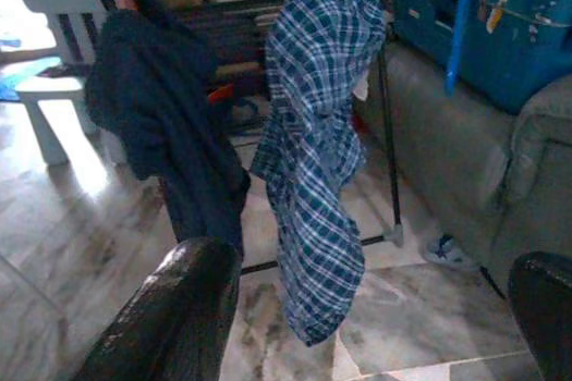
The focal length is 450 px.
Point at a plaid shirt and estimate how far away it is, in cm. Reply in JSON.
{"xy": [328, 34], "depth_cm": 49.4}
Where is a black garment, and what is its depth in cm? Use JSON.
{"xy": [151, 73], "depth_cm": 43.7}
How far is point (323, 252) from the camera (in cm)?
56.9
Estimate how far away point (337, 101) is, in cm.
53.1
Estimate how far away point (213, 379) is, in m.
0.09
